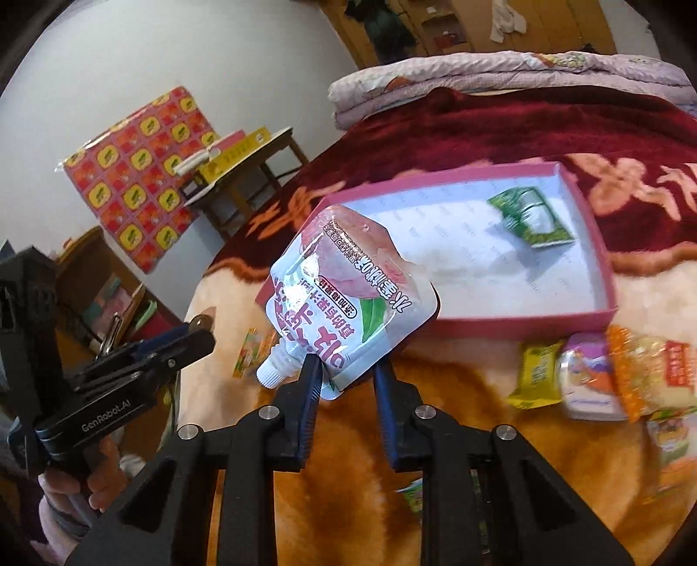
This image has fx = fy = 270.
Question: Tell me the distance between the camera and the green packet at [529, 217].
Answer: 156mm

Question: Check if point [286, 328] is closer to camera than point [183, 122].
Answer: yes

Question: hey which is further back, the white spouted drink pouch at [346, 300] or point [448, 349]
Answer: point [448, 349]

